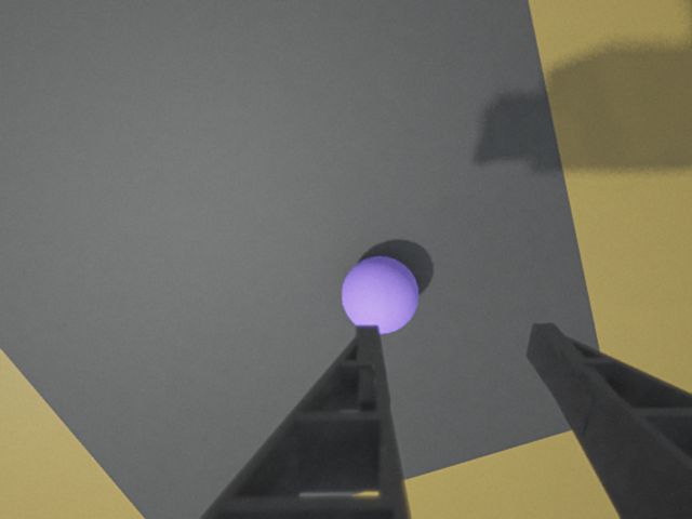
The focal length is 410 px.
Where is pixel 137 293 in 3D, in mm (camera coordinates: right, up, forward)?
(-128, -21, 253)

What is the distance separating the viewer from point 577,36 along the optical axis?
204 mm

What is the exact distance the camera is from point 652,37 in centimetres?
20.5

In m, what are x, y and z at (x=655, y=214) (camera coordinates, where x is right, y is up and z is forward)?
(0.179, 0.026, 0.239)

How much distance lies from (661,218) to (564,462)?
190mm

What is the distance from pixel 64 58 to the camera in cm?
20.5

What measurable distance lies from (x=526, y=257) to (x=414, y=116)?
10.8cm

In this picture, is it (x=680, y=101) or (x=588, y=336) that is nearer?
(x=680, y=101)

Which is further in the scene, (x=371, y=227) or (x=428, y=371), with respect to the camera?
(x=428, y=371)

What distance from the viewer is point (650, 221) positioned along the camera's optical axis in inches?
9.46

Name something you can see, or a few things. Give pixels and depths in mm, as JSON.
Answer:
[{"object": "ball", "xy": [380, 293], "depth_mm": 210}]

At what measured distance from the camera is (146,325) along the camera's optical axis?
26.2 cm

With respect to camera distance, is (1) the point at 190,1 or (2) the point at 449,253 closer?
(1) the point at 190,1

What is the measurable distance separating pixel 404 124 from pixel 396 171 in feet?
0.081

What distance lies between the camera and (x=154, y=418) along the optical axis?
0.950 ft

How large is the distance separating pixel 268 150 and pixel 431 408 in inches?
7.99

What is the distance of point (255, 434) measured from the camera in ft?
0.970

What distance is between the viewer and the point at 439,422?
0.963 feet
